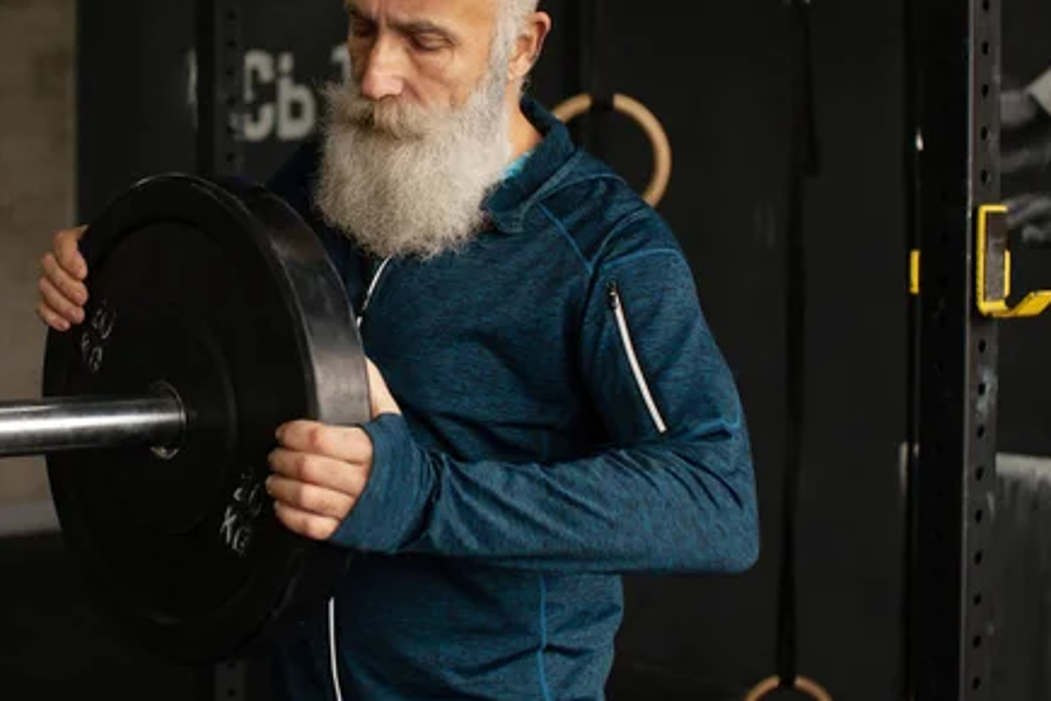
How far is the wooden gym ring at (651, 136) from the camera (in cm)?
271.5
